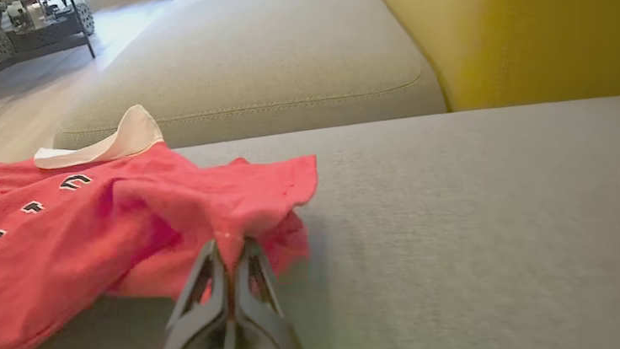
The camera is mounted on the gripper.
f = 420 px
Input: How far off is the spot at [97, 3] from whoever took this picture in mm? Reply in plain English.
Output: 2786 millimeters or so.
Input: How far away does the spot at [467, 216] sit from the point where this was shot in mm? Reply in plain English.
Output: Somewhere near 241 millimeters.
Input: Estimate depth: the spot at [366, 164]. (in mm) Reply in plain English.
Output: Close to 295 millimeters.
Input: How far is the spot at [108, 34] from me, looking through this camera in mm? Reply in plain English.
Output: The spot at [108, 34] sits about 2173 millimeters away.
Input: quick q: the spot at [285, 6] under 1000 millimeters from the cam?
Output: yes
Input: Between the spot at [275, 14] and the spot at [561, 93], which is further from where the shot was taken? Reply in plain English.
Output: That would be the spot at [275, 14].
